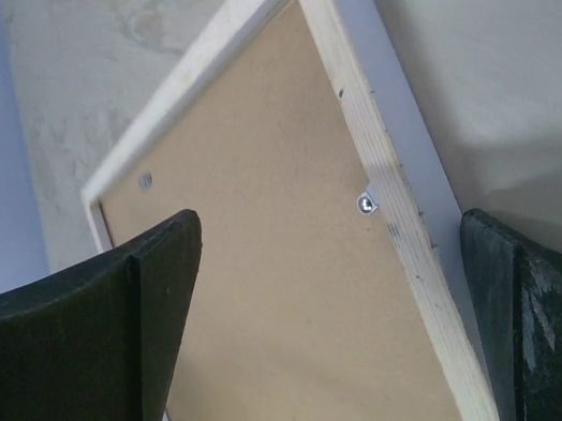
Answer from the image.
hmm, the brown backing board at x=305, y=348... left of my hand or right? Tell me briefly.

Hmm, left.

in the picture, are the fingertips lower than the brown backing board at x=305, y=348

No.

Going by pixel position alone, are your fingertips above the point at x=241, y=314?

Yes.

